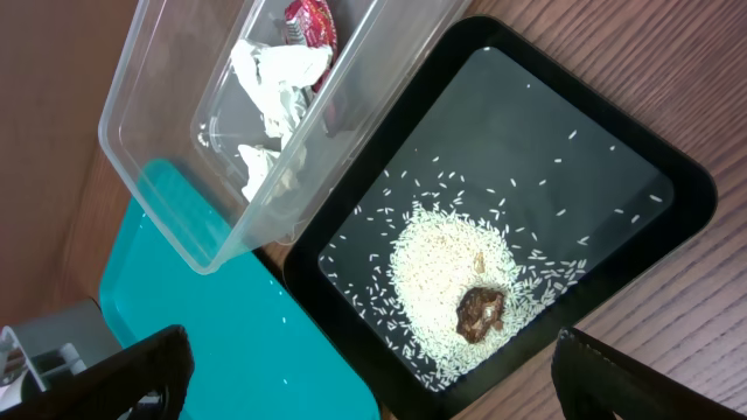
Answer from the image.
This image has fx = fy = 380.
| end effector lateral offset to the black tray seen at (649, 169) | 17.6 cm right |
| fingertip plane to the black tray | 15.7 cm |
